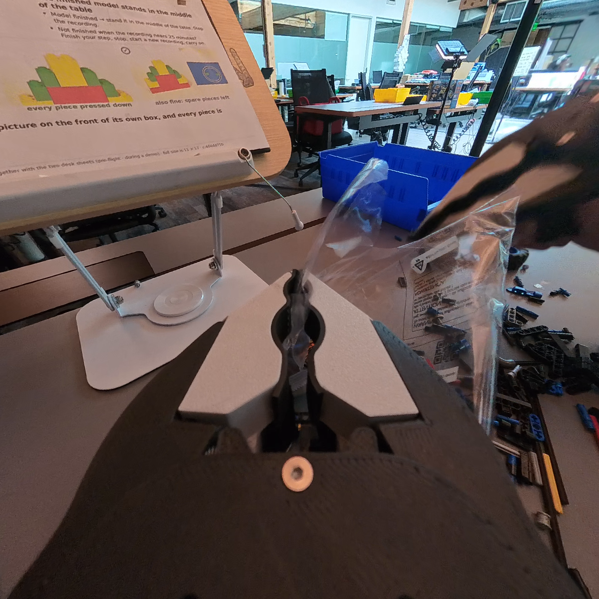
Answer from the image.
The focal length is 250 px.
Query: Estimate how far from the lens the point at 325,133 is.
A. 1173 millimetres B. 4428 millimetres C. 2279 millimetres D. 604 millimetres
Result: C. 2279 millimetres
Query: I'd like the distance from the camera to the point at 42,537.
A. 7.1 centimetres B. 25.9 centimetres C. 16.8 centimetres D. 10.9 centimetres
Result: C. 16.8 centimetres
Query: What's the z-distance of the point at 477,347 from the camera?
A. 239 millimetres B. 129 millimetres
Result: B. 129 millimetres
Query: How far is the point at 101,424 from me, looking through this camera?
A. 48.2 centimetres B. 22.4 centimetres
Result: B. 22.4 centimetres
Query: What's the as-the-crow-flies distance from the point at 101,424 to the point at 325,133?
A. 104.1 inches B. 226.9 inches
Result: A. 104.1 inches
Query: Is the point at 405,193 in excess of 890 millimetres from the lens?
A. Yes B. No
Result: B. No
